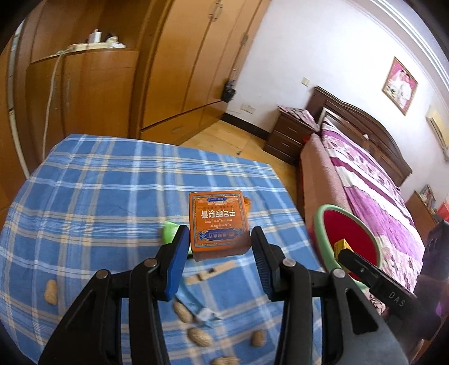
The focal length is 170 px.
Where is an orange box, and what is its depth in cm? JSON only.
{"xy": [219, 223], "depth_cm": 12.4}
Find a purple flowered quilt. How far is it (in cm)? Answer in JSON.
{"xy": [364, 185], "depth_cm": 92.6}
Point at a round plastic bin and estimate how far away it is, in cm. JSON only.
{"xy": [334, 225], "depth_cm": 42.1}
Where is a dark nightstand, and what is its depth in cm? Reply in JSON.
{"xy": [292, 131], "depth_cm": 169.4}
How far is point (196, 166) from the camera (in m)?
0.366
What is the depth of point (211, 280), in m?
0.200
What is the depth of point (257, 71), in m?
1.735
